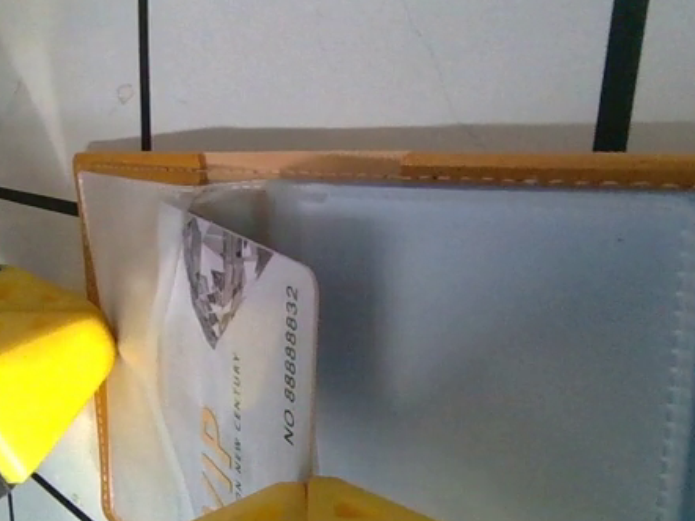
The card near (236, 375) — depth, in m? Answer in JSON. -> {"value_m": 0.103}
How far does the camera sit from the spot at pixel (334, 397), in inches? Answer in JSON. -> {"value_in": 4.3}
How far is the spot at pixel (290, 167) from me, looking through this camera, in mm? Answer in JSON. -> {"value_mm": 109}
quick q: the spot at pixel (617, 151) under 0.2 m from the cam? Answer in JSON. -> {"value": true}
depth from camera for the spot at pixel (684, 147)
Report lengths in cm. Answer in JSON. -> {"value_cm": 7.5}
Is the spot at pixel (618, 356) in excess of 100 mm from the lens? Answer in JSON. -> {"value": false}
